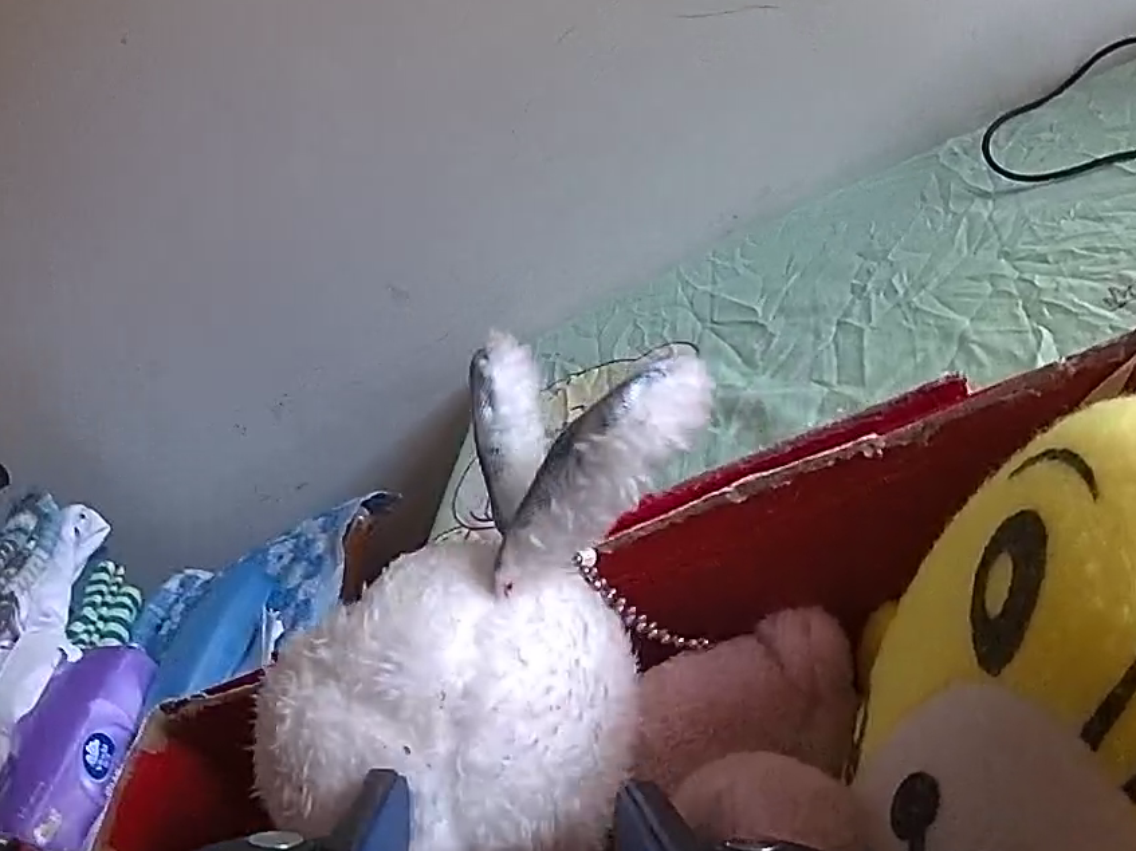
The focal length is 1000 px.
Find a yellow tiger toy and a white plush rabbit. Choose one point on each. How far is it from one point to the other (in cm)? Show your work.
Yellow tiger toy: at (1133, 677), depth ≈ 9.5 cm
White plush rabbit: at (479, 672), depth ≈ 16.0 cm
Offset in the image plane ≈ 7.4 cm
Depth offset = 16.0 − 9.5 = 6.5 cm
Total distance = √(offset in the image plane² + depth offset²) = √(7.4² + 6.5²) = 9.8 cm
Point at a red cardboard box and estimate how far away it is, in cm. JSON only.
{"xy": [829, 520], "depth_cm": 18.9}
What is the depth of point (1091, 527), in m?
0.108
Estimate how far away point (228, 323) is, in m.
0.700
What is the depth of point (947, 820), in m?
0.123
